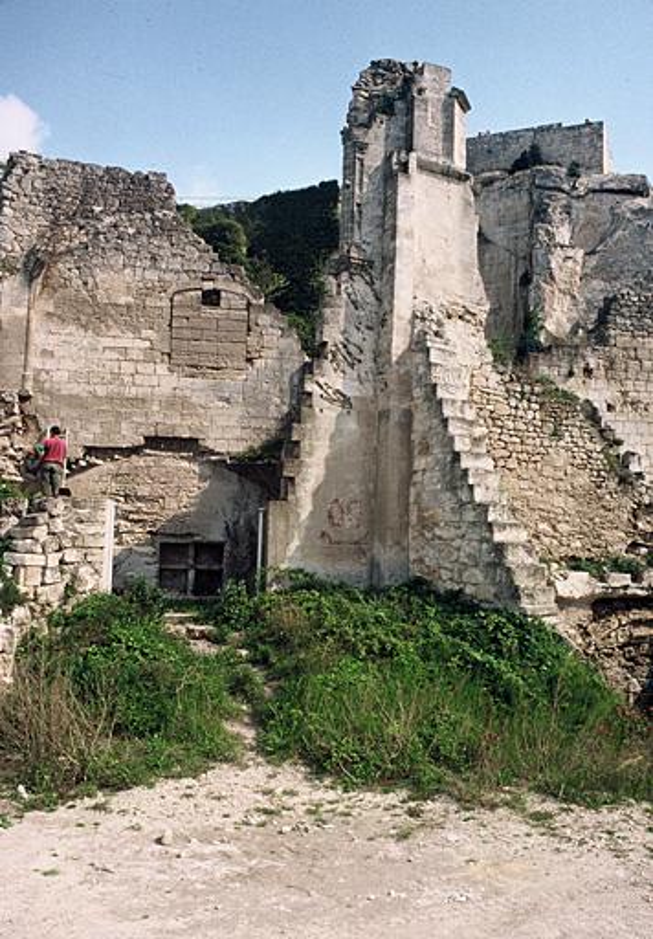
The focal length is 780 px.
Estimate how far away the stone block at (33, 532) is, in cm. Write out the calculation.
Opposite edges: (14, 534), (47, 533)
Physical size ≈ 37.6 cm
Size in pixels = √((47 − 14)² + (534 − 533)²) = 33 px
Distance from the camera = focal length × physical size ÷ size in pixels = 780 × 37.6 ÷ 33 = 888.7 cm
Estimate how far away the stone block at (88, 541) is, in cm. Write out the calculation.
Opposite edges: (74, 540), (104, 541)
Physical size ≈ 37.0 cm
Size in pixels = √((104 − 74)² + (541 − 540)²) = 30 px
Distance from the camera = focal length × physical size ÷ size in pixels = 780 × 37.0 ÷ 30 = 962.0 cm
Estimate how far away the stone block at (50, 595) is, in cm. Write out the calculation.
Opposite edges: (36, 595), (64, 595)
Physical size ≈ 32.1 cm
Size in pixels = 64 − 36 = 28 px
Distance from the camera = focal length × physical size ÷ size in pixels = 780 × 32.1 ÷ 28 = 894.2 cm
